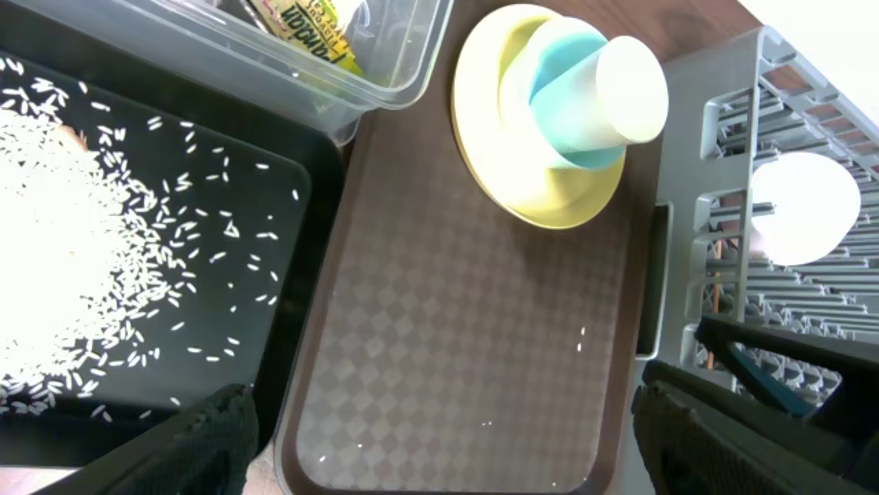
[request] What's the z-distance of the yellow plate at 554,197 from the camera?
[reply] 0.383 meters
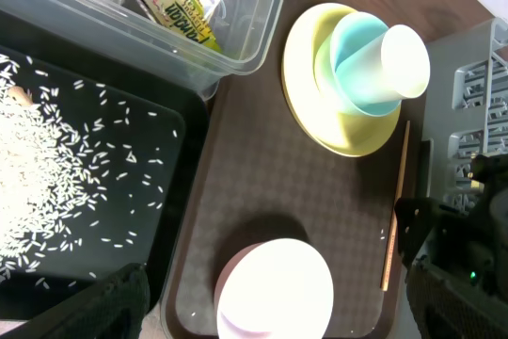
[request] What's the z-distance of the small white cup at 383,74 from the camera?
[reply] 0.299 meters
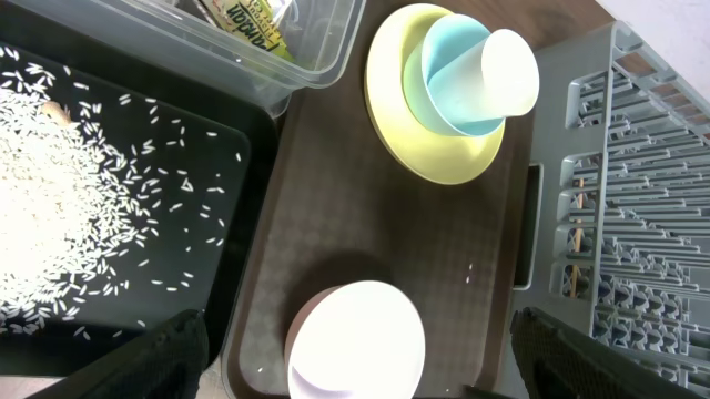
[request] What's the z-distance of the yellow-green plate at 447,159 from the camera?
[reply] 0.385 meters
